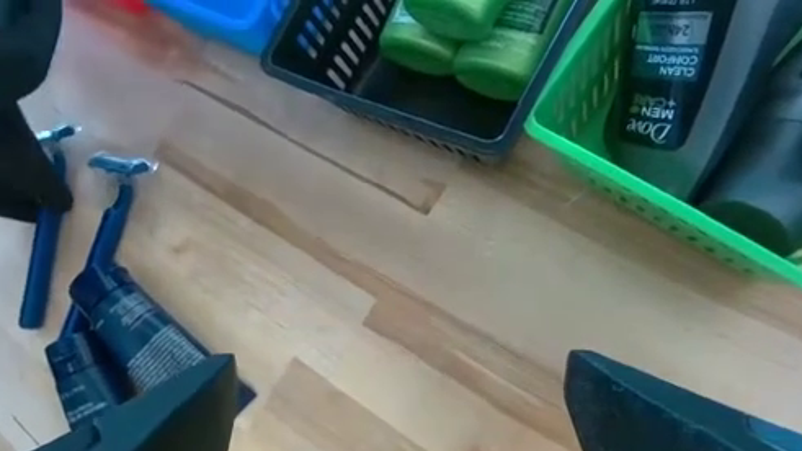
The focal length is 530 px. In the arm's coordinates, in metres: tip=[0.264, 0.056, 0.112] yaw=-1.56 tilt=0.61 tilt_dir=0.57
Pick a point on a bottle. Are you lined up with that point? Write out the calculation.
Bottle: at (680, 74)
Going straight down, the gripper lands at: (490, 376)
Gap right in the picture ~ 0.068 m
Gap up in the picture ~ 0.094 m
Picture right, in the arm's axes = (cos(yaw), sin(yaw)) = (cos(-1.56), sin(-1.56)) = (0.011, -1.000)
Picture up, in the arm's axes = (-sin(yaw), cos(yaw)) = (1.000, 0.011)
Move = gap right * picture right + gap up * picture up = 0.068 * (0.011, -1.000) + 0.094 * (1.000, 0.011) = (0.095, -0.067) m
New position = tip + move = (0.264, 0.056) + (0.095, -0.067) = (0.359, -0.011) m
Length of the move = sqrt(0.095**2 + (-0.067)**2) = 0.116 m
Lined up (within 0.02 m)? 0.116 >= 0.02, so no
